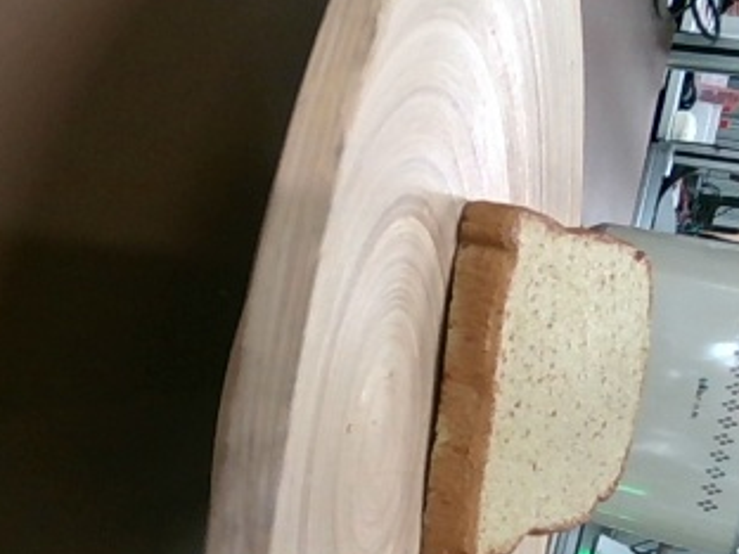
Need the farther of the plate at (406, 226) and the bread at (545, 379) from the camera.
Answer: The bread
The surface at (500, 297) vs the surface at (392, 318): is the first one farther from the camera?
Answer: Yes
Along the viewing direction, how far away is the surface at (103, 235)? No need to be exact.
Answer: 17 centimetres
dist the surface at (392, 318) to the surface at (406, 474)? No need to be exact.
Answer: 5 centimetres
